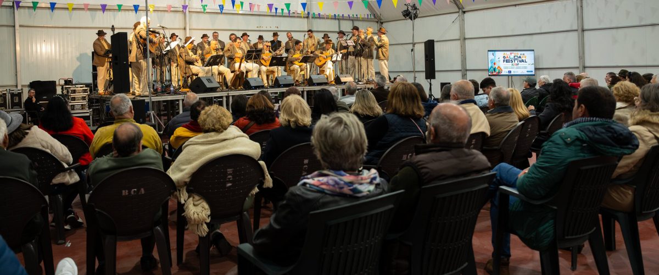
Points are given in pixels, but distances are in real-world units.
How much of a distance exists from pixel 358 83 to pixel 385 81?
674 cm

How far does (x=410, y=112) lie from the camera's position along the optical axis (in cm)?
386

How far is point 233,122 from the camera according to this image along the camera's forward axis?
522 cm

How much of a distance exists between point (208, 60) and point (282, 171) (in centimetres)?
849

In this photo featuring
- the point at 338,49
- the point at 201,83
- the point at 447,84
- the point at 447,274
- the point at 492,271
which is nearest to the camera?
the point at 447,274

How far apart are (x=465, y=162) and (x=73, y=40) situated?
1339cm

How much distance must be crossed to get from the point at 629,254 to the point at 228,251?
244 cm

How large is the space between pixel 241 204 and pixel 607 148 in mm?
1998

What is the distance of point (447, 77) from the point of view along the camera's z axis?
57.7ft

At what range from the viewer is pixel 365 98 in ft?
15.3

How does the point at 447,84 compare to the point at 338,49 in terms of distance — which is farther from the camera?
the point at 338,49

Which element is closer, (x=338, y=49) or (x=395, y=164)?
(x=395, y=164)

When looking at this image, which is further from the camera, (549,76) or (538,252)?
(549,76)

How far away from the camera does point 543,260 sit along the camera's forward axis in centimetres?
266

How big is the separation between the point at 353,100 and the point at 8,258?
19.6ft

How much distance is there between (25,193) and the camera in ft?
8.79

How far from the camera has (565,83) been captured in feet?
17.4

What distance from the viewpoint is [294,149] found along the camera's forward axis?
3.61 meters

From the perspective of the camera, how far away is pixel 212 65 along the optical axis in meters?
12.1

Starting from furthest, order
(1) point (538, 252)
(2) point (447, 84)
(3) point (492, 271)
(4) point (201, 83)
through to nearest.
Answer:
(4) point (201, 83), (2) point (447, 84), (1) point (538, 252), (3) point (492, 271)

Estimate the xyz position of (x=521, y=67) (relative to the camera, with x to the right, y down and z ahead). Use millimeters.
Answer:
(5423, -1978, 15195)

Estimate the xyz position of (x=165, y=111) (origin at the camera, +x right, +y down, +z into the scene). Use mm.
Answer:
(-4384, -683, 14383)

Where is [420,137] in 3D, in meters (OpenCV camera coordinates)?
(0.63, 0.00, 3.68)
